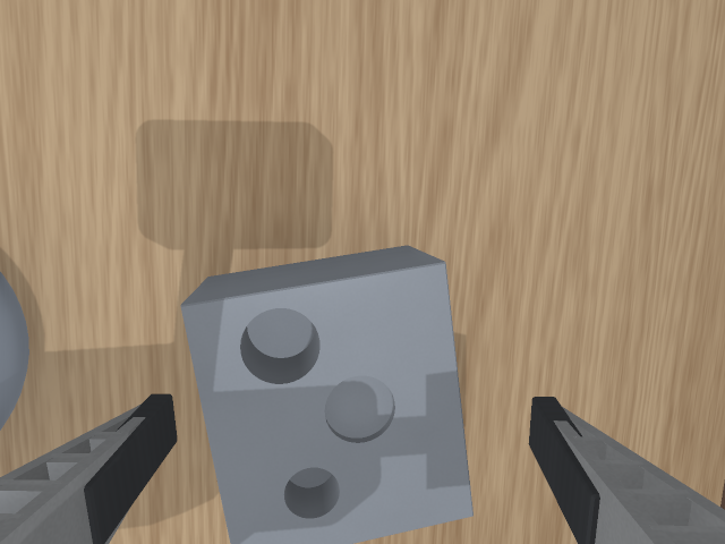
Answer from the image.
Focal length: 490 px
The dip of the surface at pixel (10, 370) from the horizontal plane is 88°.
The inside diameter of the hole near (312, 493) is 1.7 cm.
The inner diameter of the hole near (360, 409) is 2.2 cm.
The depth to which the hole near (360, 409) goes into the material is 0.3 cm.
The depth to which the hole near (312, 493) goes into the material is 1.7 cm.
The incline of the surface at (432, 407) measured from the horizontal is 0°.
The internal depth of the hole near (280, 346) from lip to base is 2.4 cm.
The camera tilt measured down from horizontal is 78°.
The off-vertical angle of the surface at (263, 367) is 0°.
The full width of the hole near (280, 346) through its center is 2.3 cm.
